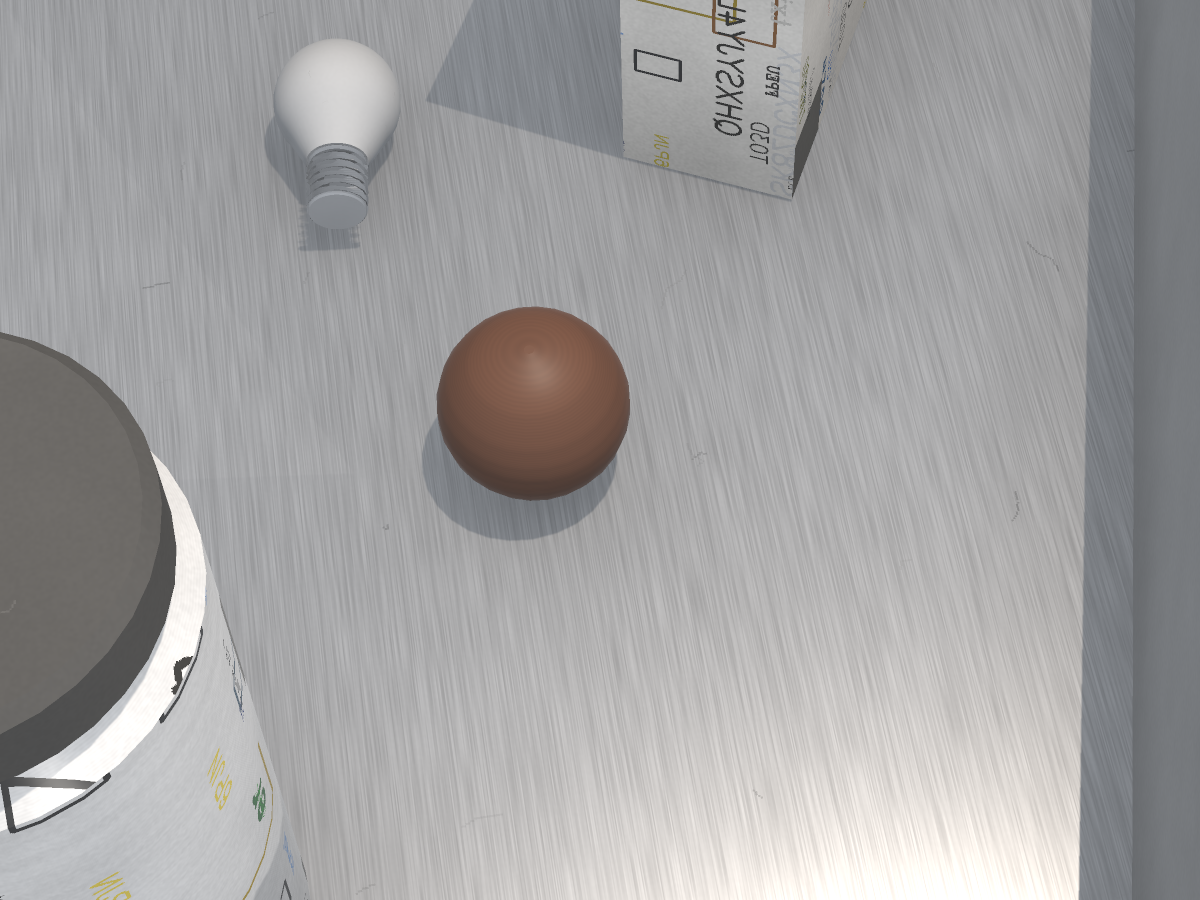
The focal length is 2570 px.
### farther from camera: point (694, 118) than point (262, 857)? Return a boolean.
true

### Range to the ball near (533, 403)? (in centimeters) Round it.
44

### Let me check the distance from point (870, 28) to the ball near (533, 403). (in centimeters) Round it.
13

